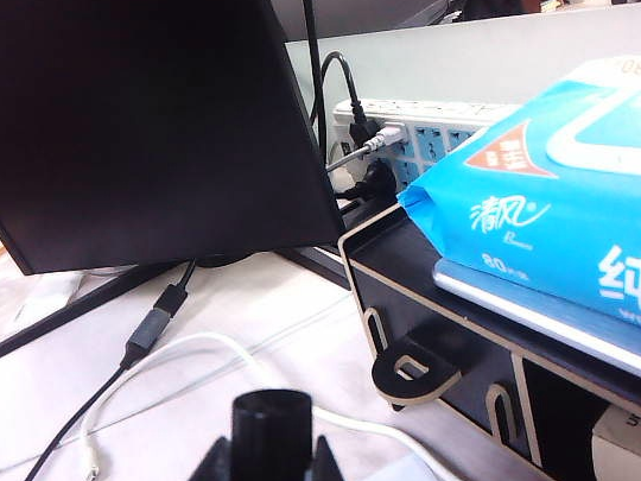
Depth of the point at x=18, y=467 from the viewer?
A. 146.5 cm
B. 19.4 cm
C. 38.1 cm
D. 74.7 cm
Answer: C
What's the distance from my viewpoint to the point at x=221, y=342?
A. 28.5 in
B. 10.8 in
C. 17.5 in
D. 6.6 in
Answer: C
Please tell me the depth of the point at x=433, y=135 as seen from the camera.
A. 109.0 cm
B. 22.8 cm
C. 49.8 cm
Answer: C
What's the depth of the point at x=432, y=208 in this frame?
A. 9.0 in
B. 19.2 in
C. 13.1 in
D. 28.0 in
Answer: A
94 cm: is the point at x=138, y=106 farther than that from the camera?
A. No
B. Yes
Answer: A
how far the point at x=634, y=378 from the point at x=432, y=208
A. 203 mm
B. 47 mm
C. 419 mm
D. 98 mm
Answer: D
